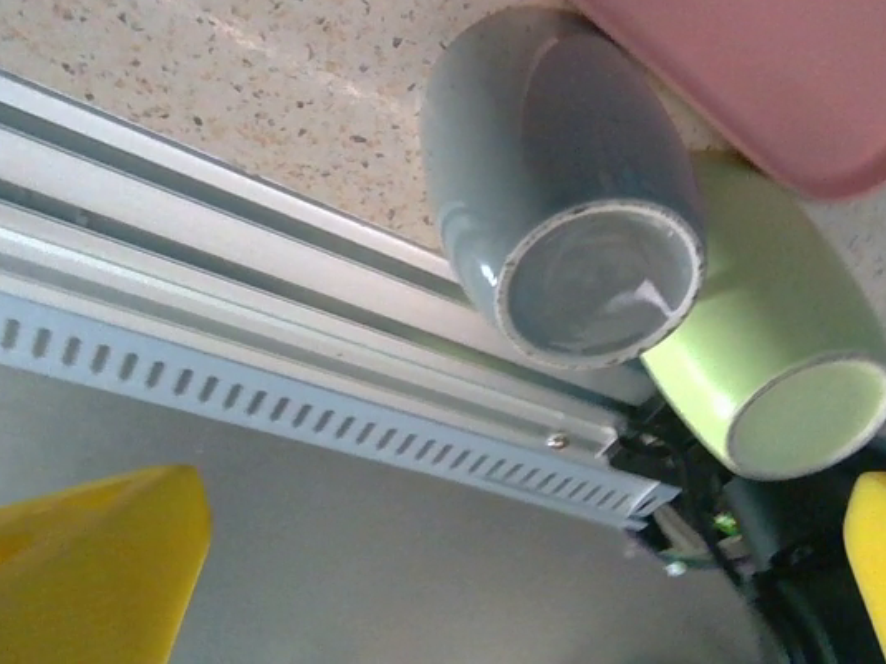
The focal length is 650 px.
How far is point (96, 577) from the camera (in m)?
0.071
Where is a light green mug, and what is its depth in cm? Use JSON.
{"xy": [777, 373], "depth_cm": 18.3}
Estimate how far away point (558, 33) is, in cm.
19.8
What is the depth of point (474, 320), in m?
0.289
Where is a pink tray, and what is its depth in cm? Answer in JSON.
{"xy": [833, 10], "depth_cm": 22.5}
